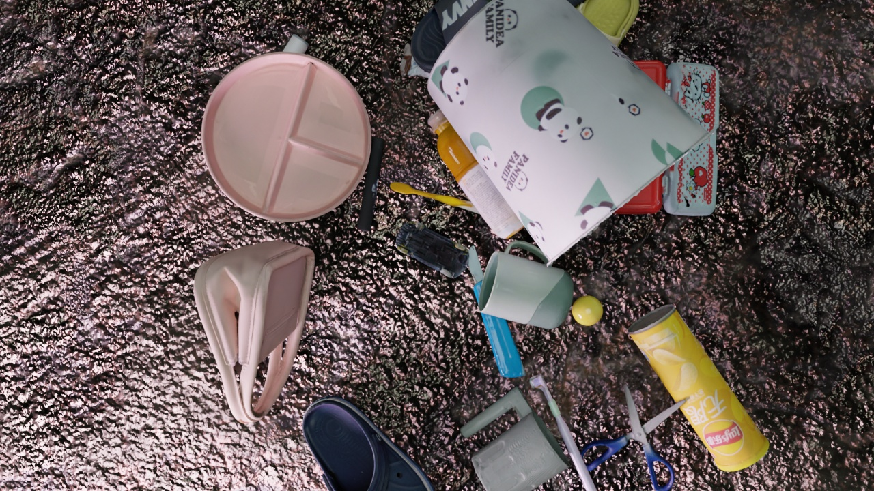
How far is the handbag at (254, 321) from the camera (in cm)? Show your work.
Opposite edges: (271, 240), (240, 423)
Physical size ≈ 24.0 cm
Size in the image = √((271 - 240)² + (423 - 240)²) = 186 px
Focal length ≈ 630 px
Depth = focal length × physical size / size in the image = 630 × 24.0 / 186 = 81.3 cm
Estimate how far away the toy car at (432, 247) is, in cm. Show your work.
Opposite edges: (398, 231), (467, 267)
Physical size ≈ 10.6 cm
Size in the image = √((467 - 398)² + (267 - 231)²) = 78 px
Depth = focal length × physical size / size in the image = 630 × 10.6 / 78 = 85.6 cm
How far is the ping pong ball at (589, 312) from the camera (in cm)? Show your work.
Opposite edges: (571, 310), (603, 310)
Physical size ≈ 4.3 cm
Size in the image = 603 - 571 = 32 px
Depth = focal length × physical size / size in the image = 630 × 4.3 / 32 = 84.7 cm
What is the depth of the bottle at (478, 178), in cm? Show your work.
Opposite edges: (429, 118), (512, 236)
Physical size ≈ 18.9 cm
Size in the image = √((512 - 429)² + (236 - 118)²) = 144 px
Depth = focal length × physical size / size in the image = 630 × 18.9 / 144 = 82.7 cm
